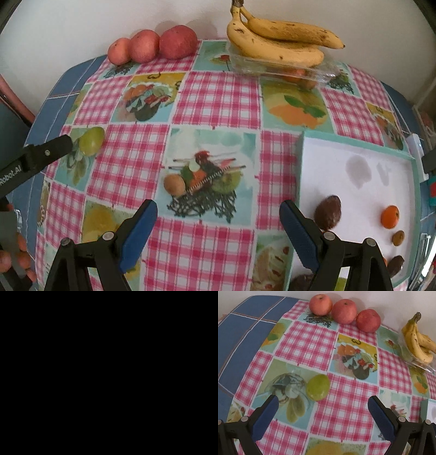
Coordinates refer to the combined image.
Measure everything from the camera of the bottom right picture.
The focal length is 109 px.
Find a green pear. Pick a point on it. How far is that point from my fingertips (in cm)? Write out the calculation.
Where the fingertips would meet: pixel (322, 392), depth ~ 13.1 cm
Green pear: pixel (318, 387), depth ~ 17.3 cm
Ahead = object depth - fingertip depth = 17.3 - 13.1 = 4.2 cm
Right of the fingertips ~ -0.6 cm
Down from the fingertips ~ 0.3 cm
Distance = sqrt(ahead**2 + right**2 + down**2) = sqrt(4.2**2 + (-0.6)**2 + 0.3**2) = 4.3 cm
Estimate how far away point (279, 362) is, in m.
0.218
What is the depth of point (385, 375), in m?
0.234
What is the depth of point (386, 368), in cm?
24.5
